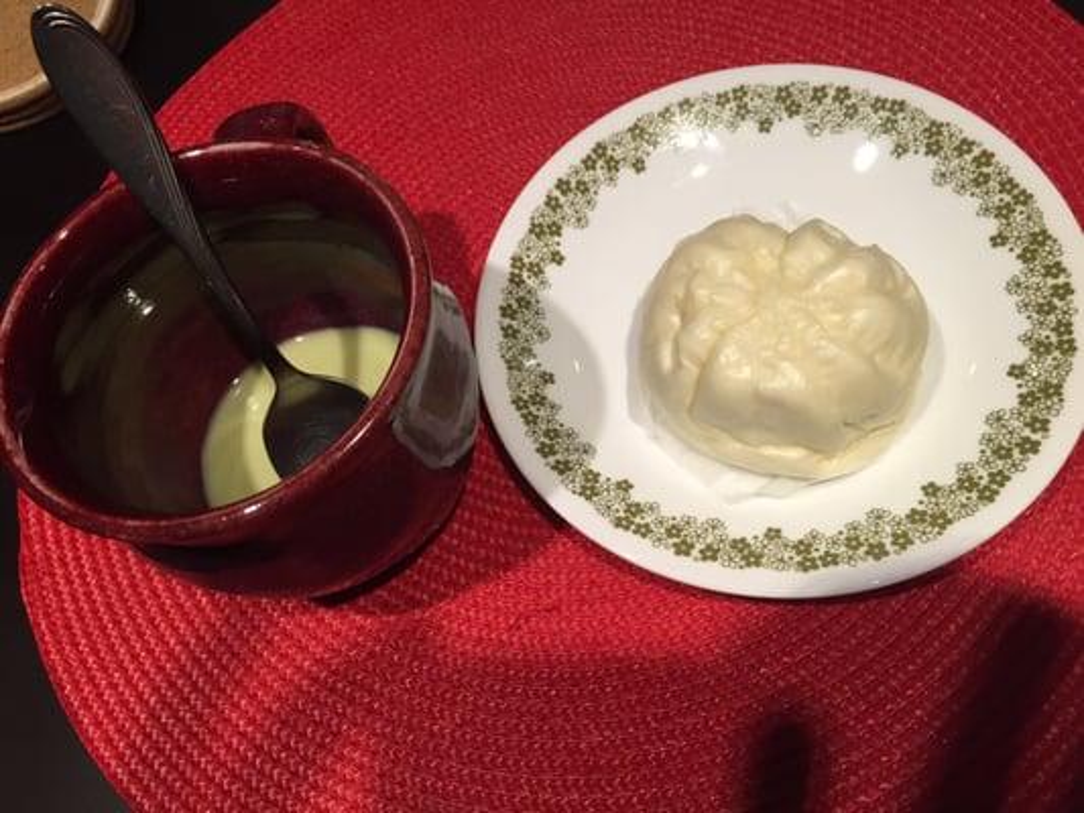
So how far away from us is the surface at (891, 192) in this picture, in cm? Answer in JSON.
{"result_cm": 53.4}
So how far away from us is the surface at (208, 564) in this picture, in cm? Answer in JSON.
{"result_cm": 43.4}
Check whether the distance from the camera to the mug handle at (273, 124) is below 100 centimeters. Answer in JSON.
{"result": true}
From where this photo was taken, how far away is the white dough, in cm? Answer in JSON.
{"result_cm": 49.4}
